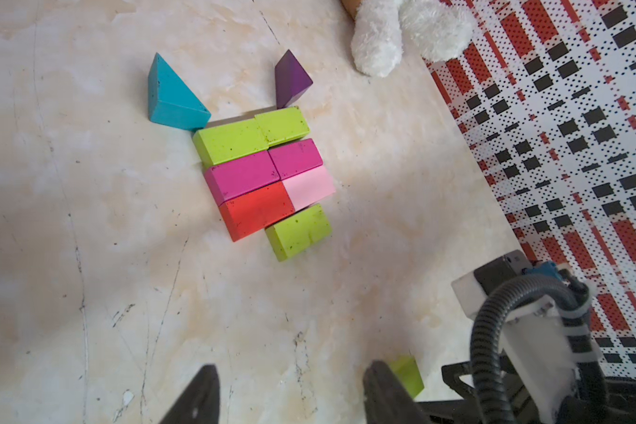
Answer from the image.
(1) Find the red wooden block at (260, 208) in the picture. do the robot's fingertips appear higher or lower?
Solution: The robot's fingertips are lower in the picture.
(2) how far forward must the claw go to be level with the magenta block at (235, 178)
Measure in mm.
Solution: 179 mm forward.
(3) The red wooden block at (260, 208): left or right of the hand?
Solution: From what I can see, left.
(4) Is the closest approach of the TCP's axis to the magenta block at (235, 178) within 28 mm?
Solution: No
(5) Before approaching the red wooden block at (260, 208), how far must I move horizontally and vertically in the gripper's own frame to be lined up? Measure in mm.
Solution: You'd move 27 mm left and 38 mm down.
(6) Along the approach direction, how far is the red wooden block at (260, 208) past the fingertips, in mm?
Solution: Around 172 mm to go.
